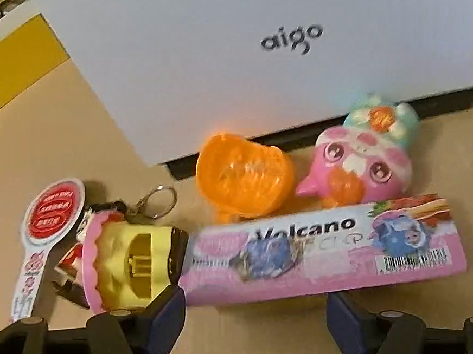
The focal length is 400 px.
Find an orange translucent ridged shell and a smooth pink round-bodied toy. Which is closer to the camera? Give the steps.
Orange translucent ridged shell: pixel (243, 175), depth ≈ 19.7 cm
Smooth pink round-bodied toy: pixel (360, 166), depth ≈ 17.4 cm
Depths: 17.4 < 19.7
Closer: smooth pink round-bodied toy
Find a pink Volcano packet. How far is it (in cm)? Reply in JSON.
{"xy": [322, 253], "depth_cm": 15.5}
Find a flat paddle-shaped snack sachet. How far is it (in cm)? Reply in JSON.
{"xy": [48, 229], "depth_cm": 22.7}
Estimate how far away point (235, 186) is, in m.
0.197
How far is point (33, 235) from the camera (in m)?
0.230
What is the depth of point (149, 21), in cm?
18.0
